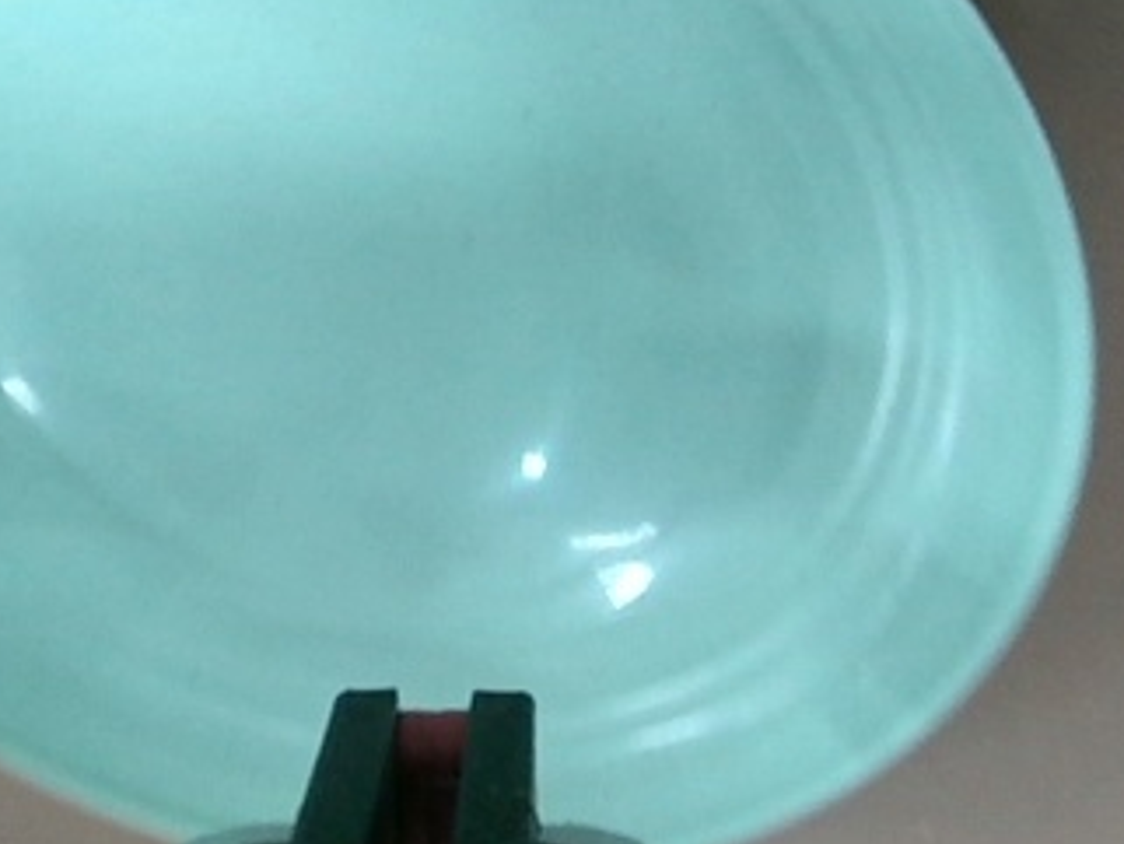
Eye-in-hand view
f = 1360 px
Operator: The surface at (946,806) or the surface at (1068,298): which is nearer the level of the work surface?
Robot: the surface at (946,806)
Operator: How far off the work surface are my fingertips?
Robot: about 6 centimeters
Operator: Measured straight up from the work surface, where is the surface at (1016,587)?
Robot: about 3 centimeters
